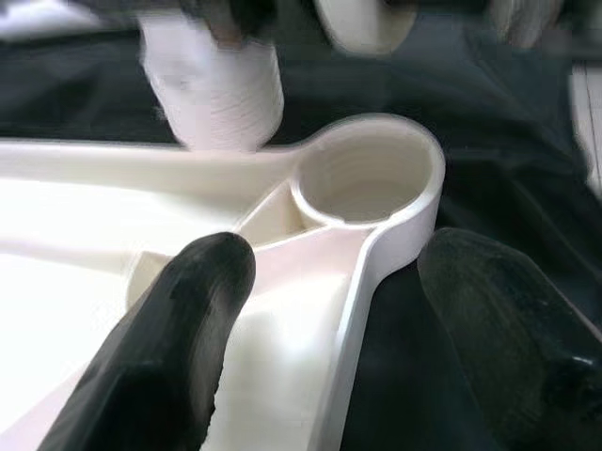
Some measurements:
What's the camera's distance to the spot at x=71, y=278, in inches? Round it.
approximately 8 in
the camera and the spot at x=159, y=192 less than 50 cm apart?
yep
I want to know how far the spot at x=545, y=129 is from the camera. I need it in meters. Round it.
approximately 0.19 m
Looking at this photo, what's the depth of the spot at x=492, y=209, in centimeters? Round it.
approximately 17 cm
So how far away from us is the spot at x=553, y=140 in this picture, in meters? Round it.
approximately 0.19 m
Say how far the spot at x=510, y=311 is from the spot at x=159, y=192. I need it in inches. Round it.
approximately 8 in
